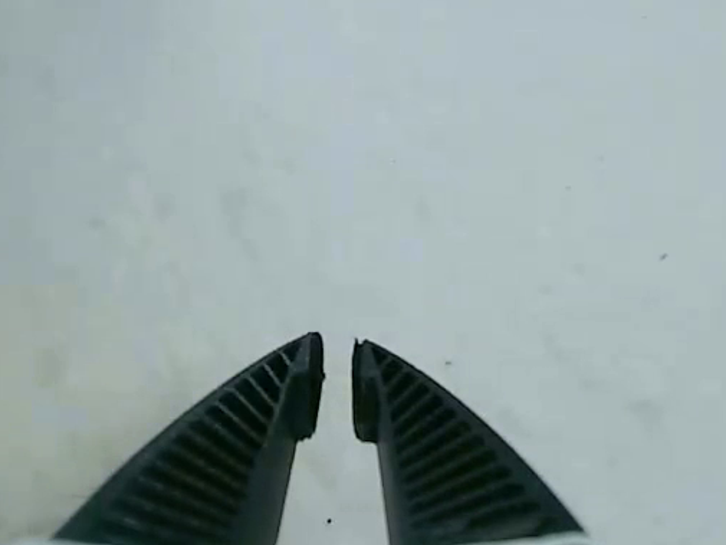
Pick the nearer of the point at (640, 357) and the point at (301, 102).
The point at (640, 357).
Could you estimate how far the point at (230, 65) is from the camera?
247mm.
The point at (653, 437) or the point at (493, 66), farther from camera?
The point at (493, 66).
What's the distance from my viewpoint to the point at (61, 137)?
221mm.
Can you tell if the point at (135, 143) is more than 160mm away from the camera? Yes or no?
Yes.
